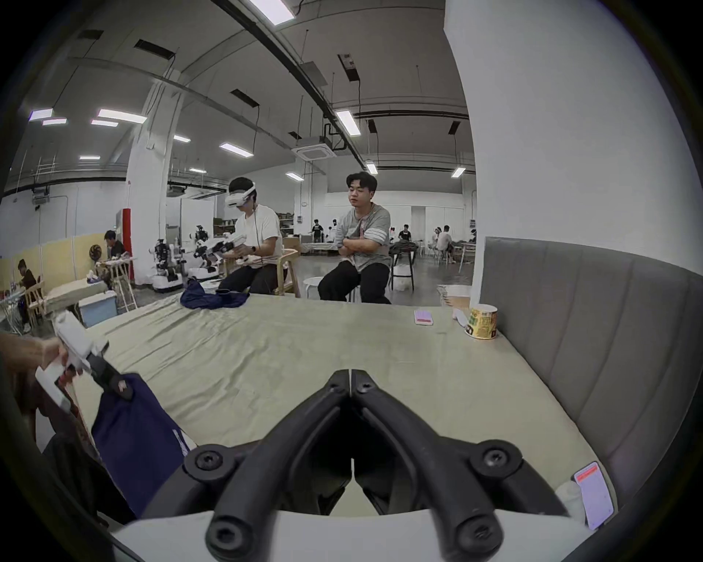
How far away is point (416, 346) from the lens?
25.24 inches

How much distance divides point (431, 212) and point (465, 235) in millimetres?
1727

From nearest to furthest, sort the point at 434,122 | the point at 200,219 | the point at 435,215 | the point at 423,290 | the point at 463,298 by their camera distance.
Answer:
the point at 463,298 → the point at 423,290 → the point at 200,219 → the point at 434,122 → the point at 435,215

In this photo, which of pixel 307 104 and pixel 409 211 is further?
pixel 409 211

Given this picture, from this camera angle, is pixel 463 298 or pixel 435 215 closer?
pixel 463 298

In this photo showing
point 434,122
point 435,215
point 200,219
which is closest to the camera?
point 200,219

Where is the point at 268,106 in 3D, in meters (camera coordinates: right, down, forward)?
(-2.685, -5.680, 4.808)

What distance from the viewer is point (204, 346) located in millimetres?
574

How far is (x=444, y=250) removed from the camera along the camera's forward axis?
647.6 centimetres

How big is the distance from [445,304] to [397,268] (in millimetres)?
1088

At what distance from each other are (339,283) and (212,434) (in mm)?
1144

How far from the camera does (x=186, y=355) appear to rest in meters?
0.508

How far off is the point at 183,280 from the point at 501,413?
454.6 cm

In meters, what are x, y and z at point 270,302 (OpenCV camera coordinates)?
(-0.442, 0.113, 1.077)

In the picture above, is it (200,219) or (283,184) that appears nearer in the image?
(200,219)

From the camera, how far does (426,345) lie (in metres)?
0.642

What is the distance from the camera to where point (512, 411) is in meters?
0.315

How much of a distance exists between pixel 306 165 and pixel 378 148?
3.421 metres

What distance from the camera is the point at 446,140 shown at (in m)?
6.888

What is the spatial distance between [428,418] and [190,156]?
11.674 meters

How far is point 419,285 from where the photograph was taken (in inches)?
142.52

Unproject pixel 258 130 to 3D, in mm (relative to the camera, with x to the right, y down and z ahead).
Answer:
(-2836, -4593, 4842)

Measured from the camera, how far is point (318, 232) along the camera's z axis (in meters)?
8.918
